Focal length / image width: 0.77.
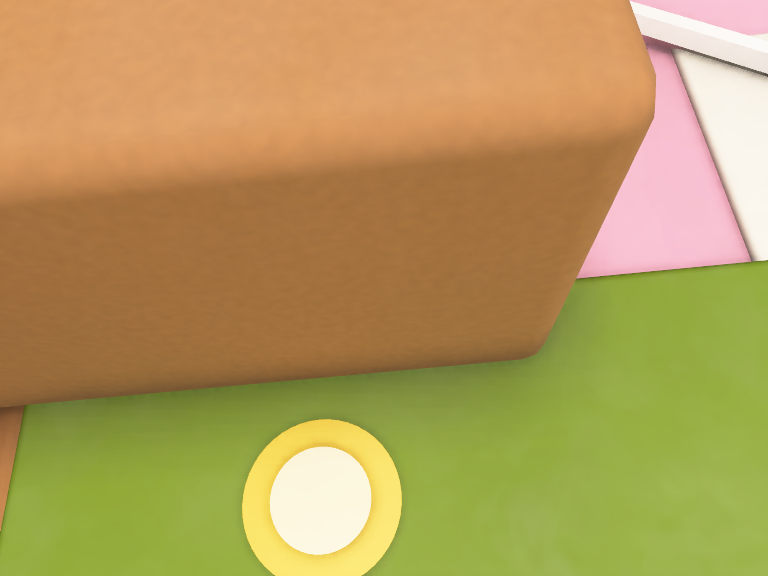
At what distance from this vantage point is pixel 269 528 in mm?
280

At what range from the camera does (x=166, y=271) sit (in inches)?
7.74

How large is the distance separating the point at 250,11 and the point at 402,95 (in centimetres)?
5.2

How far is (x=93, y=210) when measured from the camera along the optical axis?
16.3 centimetres

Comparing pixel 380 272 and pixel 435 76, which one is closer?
pixel 435 76

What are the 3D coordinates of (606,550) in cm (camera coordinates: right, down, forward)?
(9.9, 11.7, 26.7)

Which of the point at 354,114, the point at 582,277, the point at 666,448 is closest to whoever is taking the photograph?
the point at 354,114

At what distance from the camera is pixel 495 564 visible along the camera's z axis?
26.8cm

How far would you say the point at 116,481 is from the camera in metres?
0.296

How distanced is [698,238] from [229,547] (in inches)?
11.68

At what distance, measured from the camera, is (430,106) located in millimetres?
147

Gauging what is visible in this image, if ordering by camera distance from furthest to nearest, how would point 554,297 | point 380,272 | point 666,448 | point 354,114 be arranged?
point 666,448
point 554,297
point 380,272
point 354,114

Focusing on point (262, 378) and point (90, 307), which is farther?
point (262, 378)

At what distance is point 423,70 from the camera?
14.9 centimetres

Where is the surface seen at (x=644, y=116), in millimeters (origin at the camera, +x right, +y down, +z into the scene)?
(65, -43, 151)

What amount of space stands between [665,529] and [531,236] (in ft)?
0.545

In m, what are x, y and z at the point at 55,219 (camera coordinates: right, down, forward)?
(-0.091, -0.019, 0.165)

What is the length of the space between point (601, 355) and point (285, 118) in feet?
0.725

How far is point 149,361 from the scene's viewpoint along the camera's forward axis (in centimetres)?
27.1

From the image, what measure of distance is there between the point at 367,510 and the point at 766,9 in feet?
1.374

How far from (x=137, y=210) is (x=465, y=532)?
7.96 inches

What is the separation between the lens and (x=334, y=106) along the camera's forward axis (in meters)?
0.148
